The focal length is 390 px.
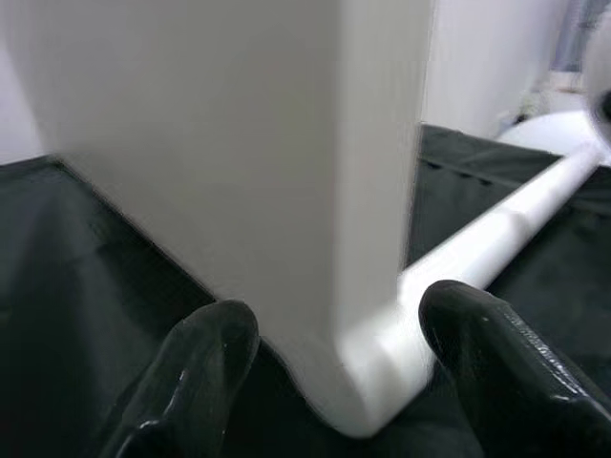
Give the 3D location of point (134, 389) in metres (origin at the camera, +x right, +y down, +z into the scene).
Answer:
(-0.029, 0.027, 0.063)

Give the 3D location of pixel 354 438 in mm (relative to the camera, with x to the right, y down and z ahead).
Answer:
(16, 77, 142)

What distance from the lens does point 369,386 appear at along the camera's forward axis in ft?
0.418

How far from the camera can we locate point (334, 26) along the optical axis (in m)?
0.086

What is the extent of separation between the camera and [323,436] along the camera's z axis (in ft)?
0.471

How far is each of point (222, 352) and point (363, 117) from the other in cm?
6.4

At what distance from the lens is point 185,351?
0.069 m

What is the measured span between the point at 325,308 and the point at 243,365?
0.036 m

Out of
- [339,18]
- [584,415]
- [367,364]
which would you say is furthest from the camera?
[367,364]

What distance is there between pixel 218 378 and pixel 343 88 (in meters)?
0.070

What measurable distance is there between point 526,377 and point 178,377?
0.057 meters

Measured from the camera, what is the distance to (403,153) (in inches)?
4.41

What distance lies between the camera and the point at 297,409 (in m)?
0.150

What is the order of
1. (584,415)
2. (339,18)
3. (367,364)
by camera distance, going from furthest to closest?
(367,364) > (339,18) > (584,415)

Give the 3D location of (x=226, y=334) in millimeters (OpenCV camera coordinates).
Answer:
(-18, 23, 83)

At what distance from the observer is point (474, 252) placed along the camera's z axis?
194 millimetres

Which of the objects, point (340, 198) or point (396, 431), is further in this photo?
point (396, 431)

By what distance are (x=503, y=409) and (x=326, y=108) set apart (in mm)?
73

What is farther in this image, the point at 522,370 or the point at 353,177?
the point at 353,177

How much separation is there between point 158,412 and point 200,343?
0.016m

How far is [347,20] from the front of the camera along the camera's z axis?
8.5 centimetres

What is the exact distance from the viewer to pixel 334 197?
0.103 meters

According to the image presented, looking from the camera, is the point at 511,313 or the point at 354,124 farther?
the point at 354,124
